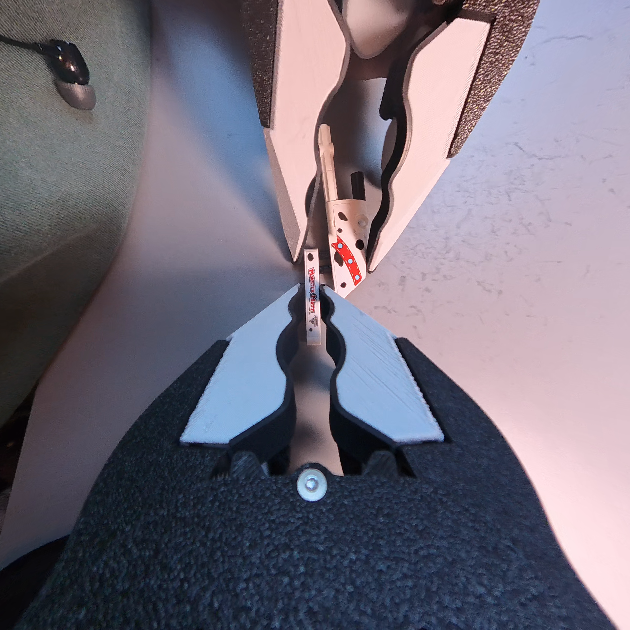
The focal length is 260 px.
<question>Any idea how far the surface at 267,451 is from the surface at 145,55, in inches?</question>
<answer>about 9.0 inches</answer>
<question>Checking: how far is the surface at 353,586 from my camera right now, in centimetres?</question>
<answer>about 4.0 centimetres</answer>
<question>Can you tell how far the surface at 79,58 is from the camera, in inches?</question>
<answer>about 4.2 inches</answer>
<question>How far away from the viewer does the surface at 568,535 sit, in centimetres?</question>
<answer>about 15.4 centimetres</answer>
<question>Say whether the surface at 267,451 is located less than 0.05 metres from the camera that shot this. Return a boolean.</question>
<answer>false</answer>
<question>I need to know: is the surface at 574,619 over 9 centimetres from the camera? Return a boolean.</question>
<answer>false</answer>
